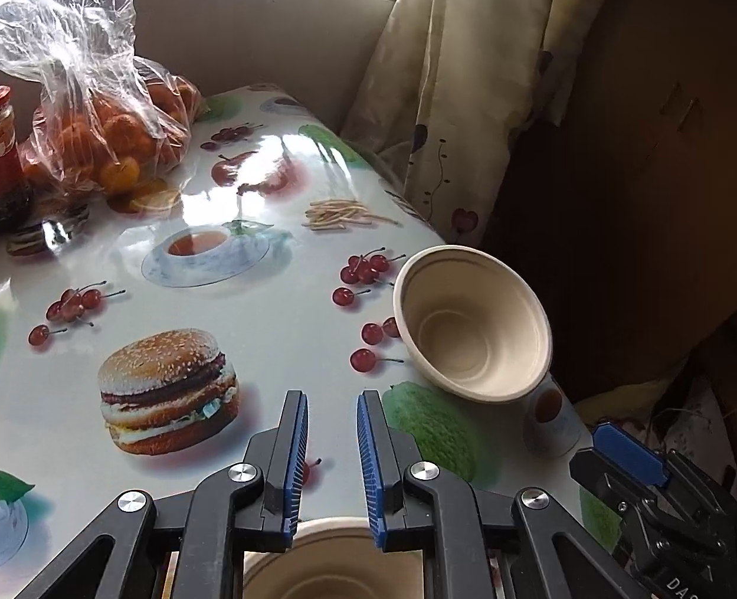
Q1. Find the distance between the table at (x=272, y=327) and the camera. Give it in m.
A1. 0.255 m.

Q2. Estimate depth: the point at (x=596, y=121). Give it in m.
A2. 0.664 m.

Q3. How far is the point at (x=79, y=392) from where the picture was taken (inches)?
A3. 6.8 in.

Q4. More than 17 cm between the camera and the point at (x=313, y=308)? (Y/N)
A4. Y.

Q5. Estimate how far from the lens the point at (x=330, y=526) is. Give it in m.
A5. 0.146 m.

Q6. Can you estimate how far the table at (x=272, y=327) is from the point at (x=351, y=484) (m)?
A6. 0.123 m.

